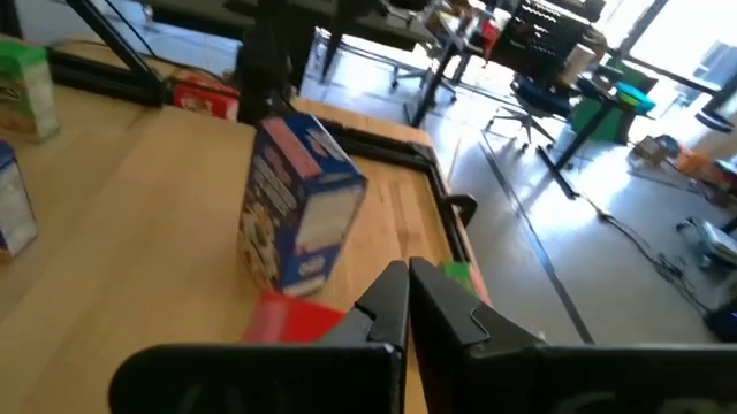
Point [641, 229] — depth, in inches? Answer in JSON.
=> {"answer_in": 123.7}
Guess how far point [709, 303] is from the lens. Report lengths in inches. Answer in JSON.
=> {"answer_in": 102.6}
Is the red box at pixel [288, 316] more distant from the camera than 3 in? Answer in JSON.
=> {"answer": true}
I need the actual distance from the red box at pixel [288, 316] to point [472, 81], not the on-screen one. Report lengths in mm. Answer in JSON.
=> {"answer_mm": 4435}
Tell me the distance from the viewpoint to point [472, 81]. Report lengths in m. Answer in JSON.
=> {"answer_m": 4.174}
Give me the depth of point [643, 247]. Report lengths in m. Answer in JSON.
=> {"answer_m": 2.913}
